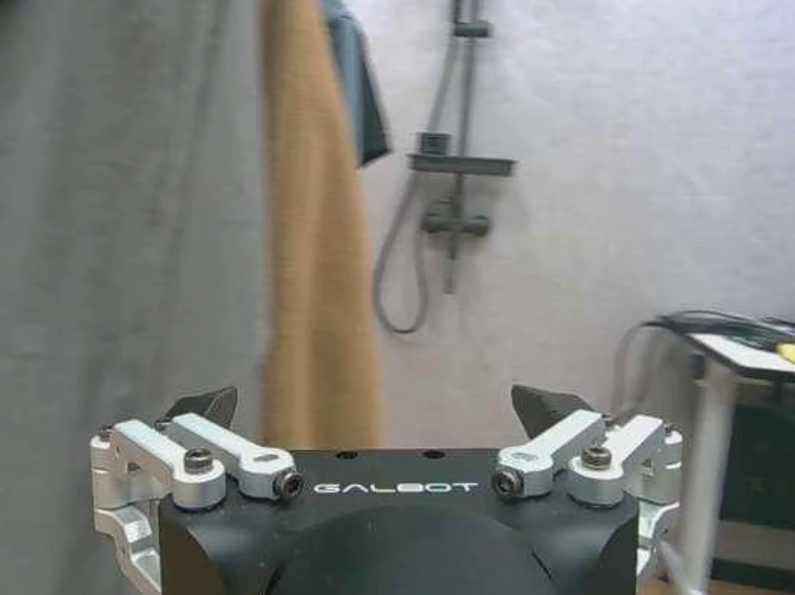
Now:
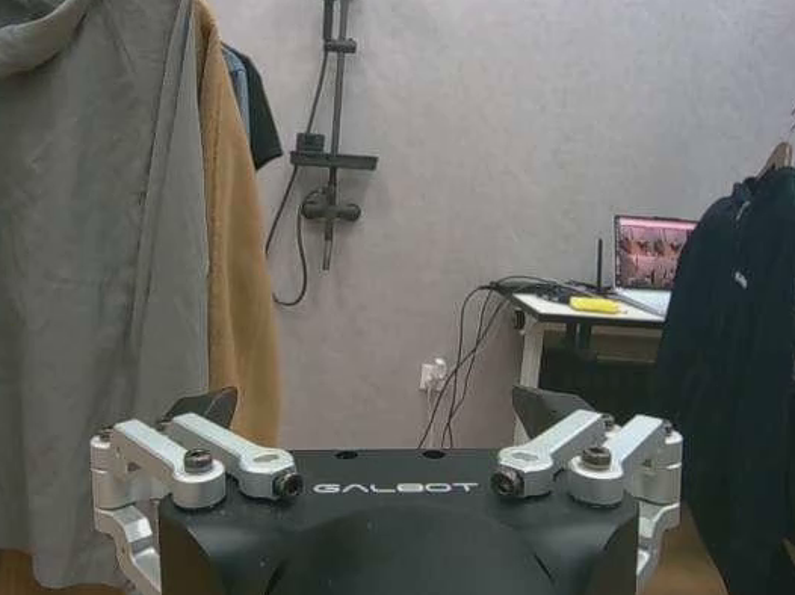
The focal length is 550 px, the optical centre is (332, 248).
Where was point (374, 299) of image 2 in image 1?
[504, 329]
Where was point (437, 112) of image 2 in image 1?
[589, 105]
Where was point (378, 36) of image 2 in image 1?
[517, 17]
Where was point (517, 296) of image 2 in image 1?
[698, 337]
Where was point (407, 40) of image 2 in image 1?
[552, 19]
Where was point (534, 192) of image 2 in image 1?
[716, 203]
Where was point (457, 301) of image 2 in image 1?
[611, 337]
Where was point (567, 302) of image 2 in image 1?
[775, 351]
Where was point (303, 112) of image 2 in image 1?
[425, 109]
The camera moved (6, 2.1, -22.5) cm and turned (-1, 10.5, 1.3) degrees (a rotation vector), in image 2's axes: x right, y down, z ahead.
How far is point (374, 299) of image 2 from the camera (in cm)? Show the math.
Match in image 1: (504, 329)
Lens distortion: small
Corrected for the turn = (504, 329) rotated by (1, -10.5, -1.3) degrees = (400, 314)
Disparity in x = 400 - 374 = 26 px
Pixels from centre = 400 - 332 = 68 px
Depth = (focal length * move right - pixels from centre * move ahead) / disparity = (550 * 6 - 68 * (-22.5)) / 26 = (3300 - (-1530)) / 26 = 4830 / 26 = 185.8 cm
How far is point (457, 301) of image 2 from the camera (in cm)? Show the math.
Match in image 1: (611, 337)
Lens distortion: small
Corrected for the turn = (611, 337) rotated by (1, -10.5, -1.3) degrees = (495, 316)
Disparity in x = 495 - 457 = 38 px
Pixels from centre = 495 - 332 = 163 px
Depth = (focal length * move right - pixels from centre * move ahead) / disparity = (550 * 6 - 163 * (-22.5)) / 38 = (3300 - (-3667.5)) / 38 = 6967.5 / 38 = 183.4 cm
